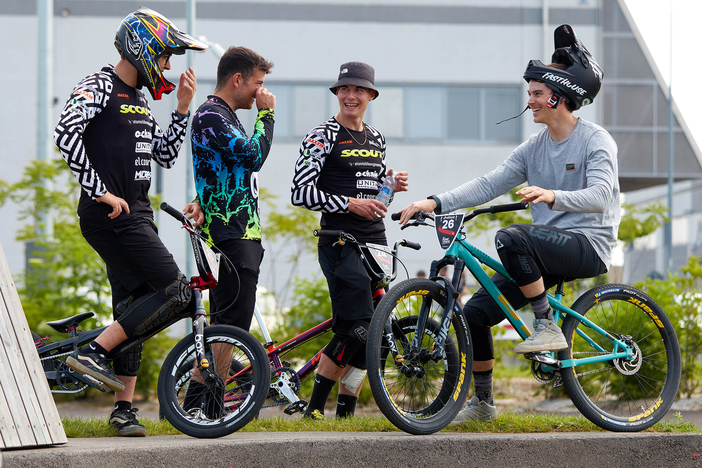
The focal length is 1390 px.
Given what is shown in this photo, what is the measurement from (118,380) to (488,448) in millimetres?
1958

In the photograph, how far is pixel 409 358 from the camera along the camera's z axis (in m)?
7.51

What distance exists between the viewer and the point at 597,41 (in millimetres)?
43687

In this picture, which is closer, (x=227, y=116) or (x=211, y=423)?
(x=211, y=423)

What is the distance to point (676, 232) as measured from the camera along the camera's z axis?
254ft

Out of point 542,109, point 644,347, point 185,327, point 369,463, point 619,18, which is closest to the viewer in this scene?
point 369,463

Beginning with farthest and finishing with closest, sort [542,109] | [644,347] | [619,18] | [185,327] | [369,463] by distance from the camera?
[619,18]
[185,327]
[644,347]
[542,109]
[369,463]

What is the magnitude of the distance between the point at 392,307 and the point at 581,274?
4.82 ft

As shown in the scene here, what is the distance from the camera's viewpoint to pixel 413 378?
24.9 feet

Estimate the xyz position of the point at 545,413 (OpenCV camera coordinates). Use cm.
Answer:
(212, 194, 1512)

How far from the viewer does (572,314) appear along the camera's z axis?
818cm

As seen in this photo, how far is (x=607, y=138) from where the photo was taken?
26.8 feet

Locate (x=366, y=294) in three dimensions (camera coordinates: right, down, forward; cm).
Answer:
(10, 39, 886)

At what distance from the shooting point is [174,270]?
24.7 ft

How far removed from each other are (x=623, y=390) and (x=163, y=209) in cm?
835

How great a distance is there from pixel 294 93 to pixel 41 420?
36480mm

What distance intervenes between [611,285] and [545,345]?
1.09 metres

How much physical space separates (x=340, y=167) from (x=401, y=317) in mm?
1421

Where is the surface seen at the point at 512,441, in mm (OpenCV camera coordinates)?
(843, 1084, 7277)

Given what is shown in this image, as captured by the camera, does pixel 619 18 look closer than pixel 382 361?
No

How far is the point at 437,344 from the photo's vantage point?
756cm

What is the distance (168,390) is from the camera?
7117 millimetres
